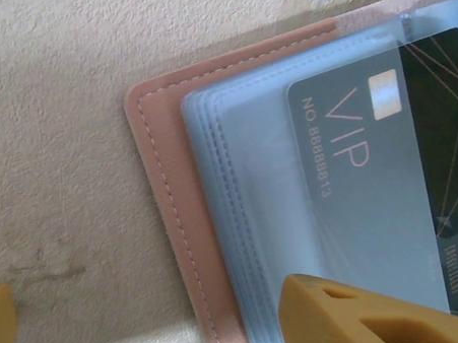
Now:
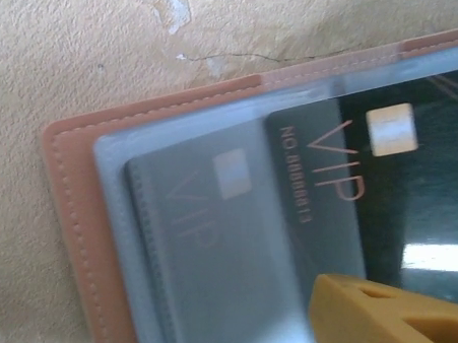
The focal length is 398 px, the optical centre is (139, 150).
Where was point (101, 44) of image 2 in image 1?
out of view
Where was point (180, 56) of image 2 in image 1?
out of view
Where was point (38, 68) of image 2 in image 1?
out of view
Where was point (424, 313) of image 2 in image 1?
on the gripper
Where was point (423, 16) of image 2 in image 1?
out of view
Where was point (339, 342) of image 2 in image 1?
on the gripper
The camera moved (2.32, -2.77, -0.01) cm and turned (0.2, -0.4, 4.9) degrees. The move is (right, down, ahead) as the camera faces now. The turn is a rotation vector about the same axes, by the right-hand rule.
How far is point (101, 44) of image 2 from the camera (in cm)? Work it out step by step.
Match in image 1: out of view, so can't triangulate
Depth by eye ≈ 9.5 cm
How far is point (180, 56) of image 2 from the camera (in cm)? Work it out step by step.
Match in image 1: out of view, so can't triangulate
Depth by eye ≈ 10.0 cm
